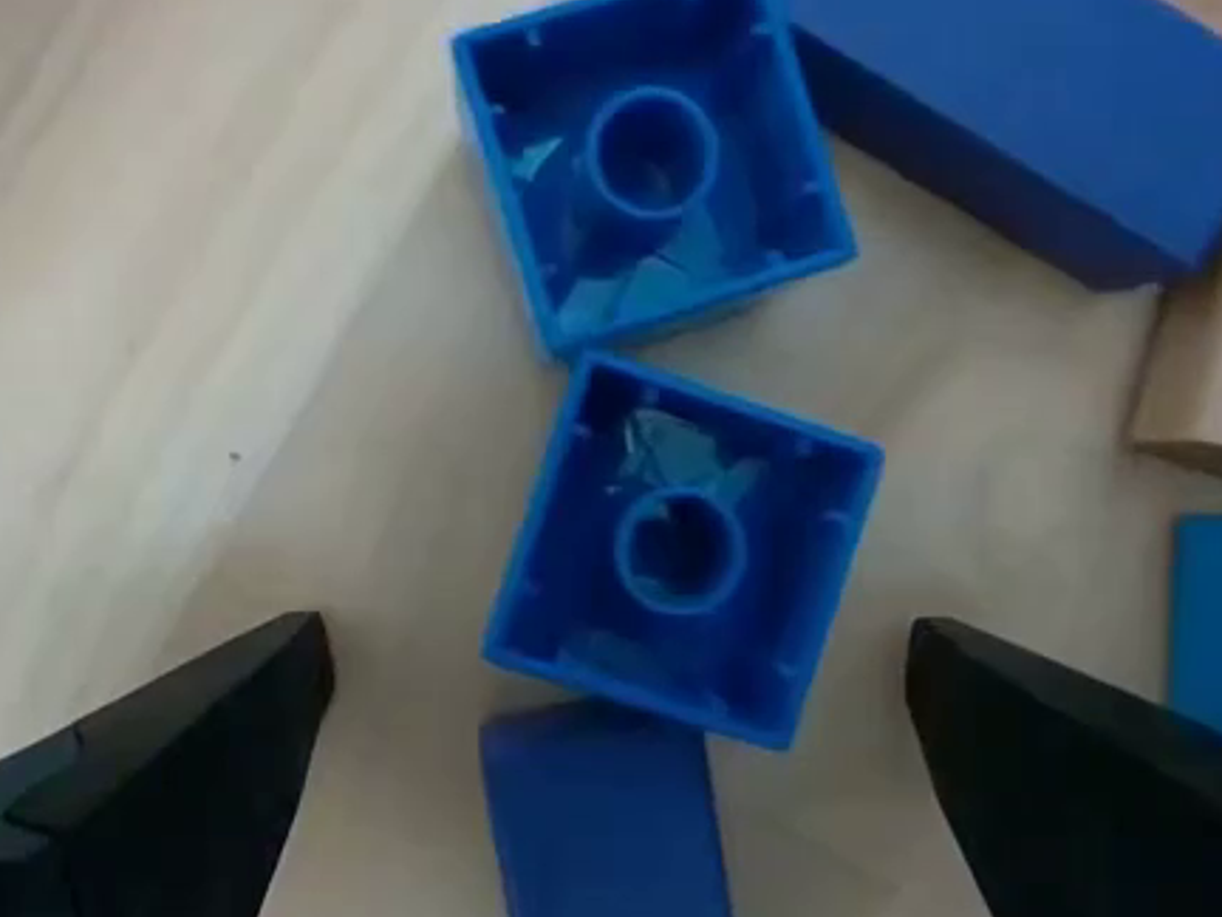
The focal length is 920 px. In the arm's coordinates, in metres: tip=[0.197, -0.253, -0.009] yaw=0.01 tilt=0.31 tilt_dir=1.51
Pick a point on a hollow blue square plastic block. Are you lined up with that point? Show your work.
Hollow blue square plastic block: pixel (680, 553)
Spot straight below the gripper: (615, 648)
Error right in the image ≈ 0.006 m
Error up in the image ≈ 0.013 m
Image right, in the arm's axes = (cos(yaw), sin(yaw)) = (cos(0.01), sin(0.01)) = (1.000, 0.010)
Image up, in the arm's axes = (-sin(yaw), cos(yaw)) = (-0.010, 1.000)
Move = error right * image right + error up * image up = 0.006 * (1.000, 0.010) + 0.013 * (-0.010, 1.000) = (0.006, 0.013) m
New position = tip + move = (0.197, -0.253) + (0.006, 0.013) = (0.203, -0.240) m
Length of the move = sqrt(0.006^2 + 0.013^2) = 0.014 m
Lined up (within 0.02 m)? 0.014 < 0.02, so yes
